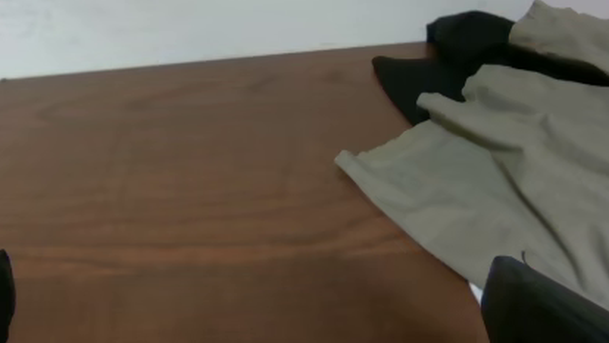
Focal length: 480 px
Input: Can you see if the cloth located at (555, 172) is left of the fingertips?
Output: No.
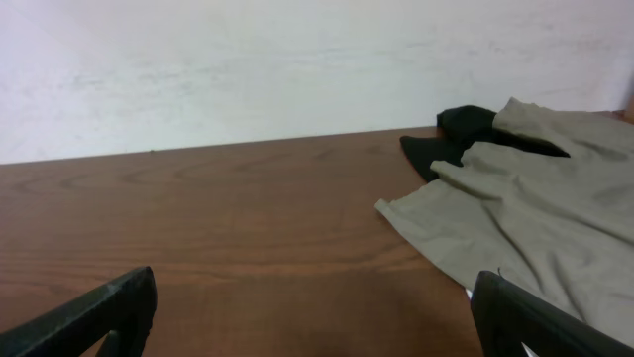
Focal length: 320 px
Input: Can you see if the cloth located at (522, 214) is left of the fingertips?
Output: No.
